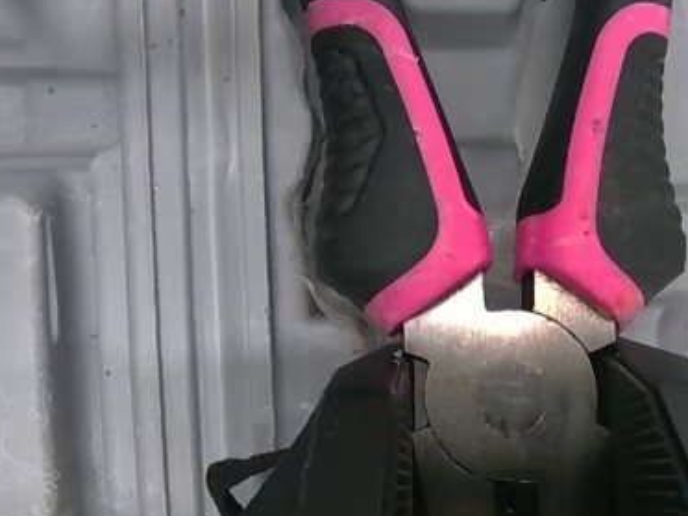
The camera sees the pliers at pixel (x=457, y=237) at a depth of 8 cm.
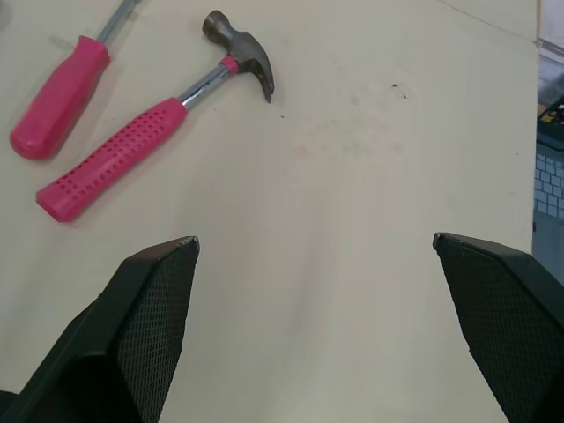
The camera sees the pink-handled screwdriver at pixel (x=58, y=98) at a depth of 20 cm.
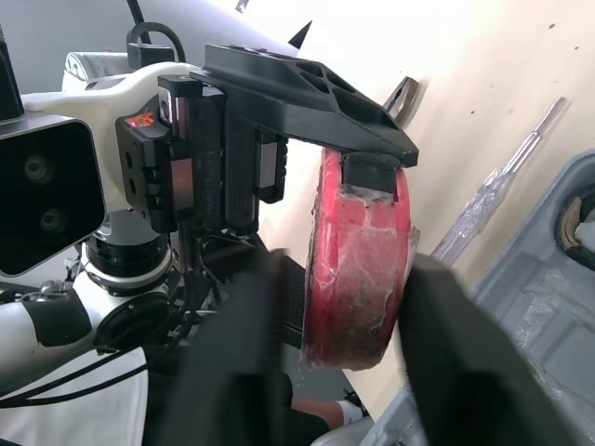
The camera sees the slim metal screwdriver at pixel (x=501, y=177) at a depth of 22 cm.
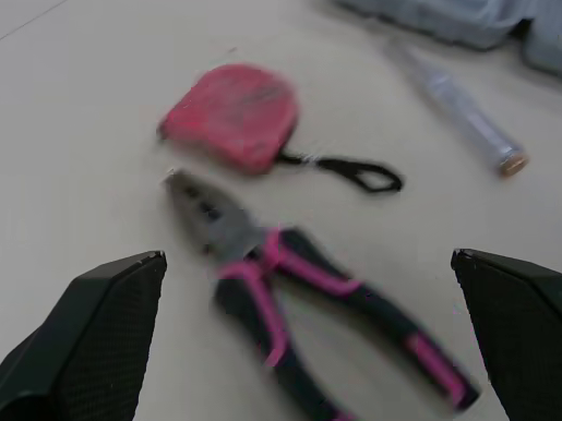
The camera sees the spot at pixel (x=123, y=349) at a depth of 7 cm.
